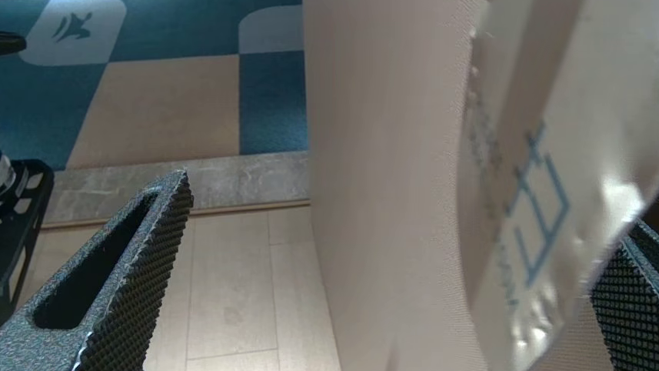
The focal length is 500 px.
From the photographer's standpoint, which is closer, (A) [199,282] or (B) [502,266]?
(B) [502,266]

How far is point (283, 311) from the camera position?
114.6 cm

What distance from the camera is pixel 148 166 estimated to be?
1.535 meters

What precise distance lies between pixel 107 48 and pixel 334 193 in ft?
5.939

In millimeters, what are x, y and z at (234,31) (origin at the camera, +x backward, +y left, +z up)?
(-2294, 428, 692)

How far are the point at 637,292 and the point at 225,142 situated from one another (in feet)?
5.313

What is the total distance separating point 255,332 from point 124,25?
6.044 ft

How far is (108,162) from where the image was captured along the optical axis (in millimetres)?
1580

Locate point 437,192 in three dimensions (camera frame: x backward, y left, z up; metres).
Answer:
(-0.320, -0.069, -0.005)

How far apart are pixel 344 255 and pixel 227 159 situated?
2.876 ft

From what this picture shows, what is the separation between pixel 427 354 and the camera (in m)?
0.385

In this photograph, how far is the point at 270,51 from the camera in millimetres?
2142

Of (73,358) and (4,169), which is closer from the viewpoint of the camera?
(73,358)

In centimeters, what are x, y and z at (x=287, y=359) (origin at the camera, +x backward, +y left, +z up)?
(-105.1, 9.1, -37.8)

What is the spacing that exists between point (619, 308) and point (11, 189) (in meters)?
0.735

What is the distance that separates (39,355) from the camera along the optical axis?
0.231 feet

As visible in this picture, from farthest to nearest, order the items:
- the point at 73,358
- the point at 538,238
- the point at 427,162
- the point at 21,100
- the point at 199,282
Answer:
the point at 21,100, the point at 199,282, the point at 427,162, the point at 538,238, the point at 73,358

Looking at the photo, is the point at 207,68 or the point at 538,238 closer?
the point at 538,238

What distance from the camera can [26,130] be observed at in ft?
5.740

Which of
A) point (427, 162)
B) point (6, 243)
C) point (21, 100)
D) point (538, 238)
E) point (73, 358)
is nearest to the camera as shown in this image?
point (73, 358)

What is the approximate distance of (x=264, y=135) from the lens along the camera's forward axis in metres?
1.676

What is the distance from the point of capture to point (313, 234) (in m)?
1.297

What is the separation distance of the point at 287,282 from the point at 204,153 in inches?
23.46
